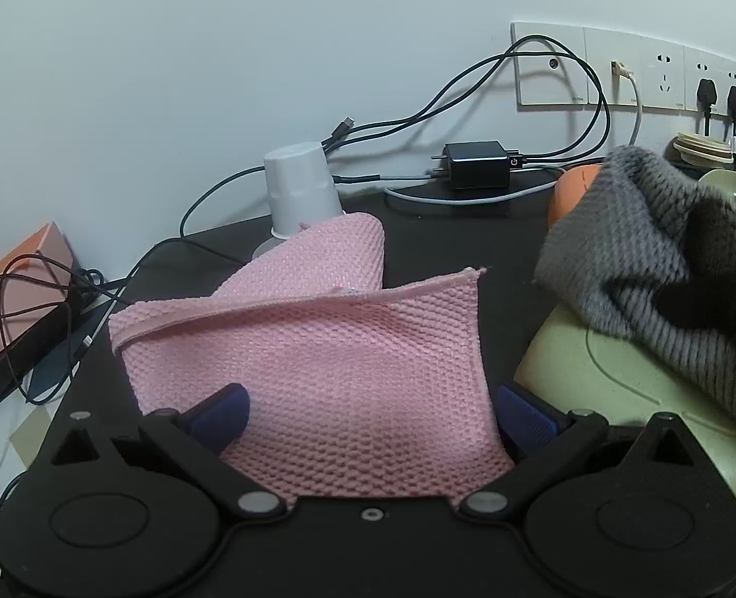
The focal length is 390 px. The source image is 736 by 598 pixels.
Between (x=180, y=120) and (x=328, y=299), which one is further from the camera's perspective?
(x=180, y=120)

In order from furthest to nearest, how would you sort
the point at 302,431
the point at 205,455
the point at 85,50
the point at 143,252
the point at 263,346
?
the point at 143,252 → the point at 85,50 → the point at 263,346 → the point at 302,431 → the point at 205,455

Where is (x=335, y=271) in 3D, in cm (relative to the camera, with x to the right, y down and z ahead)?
(-1.7, -1.4, 20.3)

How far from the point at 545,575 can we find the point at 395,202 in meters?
0.331

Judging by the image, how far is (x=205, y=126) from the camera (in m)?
0.337

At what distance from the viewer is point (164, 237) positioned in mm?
396

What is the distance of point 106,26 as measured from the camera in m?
0.255

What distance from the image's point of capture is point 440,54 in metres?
0.315

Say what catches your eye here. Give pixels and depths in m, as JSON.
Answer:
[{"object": "pink cloth", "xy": [319, 353], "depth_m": 0.168}]

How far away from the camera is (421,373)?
6.38 inches

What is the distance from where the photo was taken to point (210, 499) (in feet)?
0.204

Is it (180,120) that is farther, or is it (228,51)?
(180,120)

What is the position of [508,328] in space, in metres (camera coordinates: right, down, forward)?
(0.073, 0.015, 0.195)

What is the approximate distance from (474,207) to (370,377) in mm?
211

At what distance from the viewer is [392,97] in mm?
339

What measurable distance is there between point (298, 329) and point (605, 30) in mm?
431

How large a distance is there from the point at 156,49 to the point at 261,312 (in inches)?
12.55

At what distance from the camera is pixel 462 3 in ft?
0.934
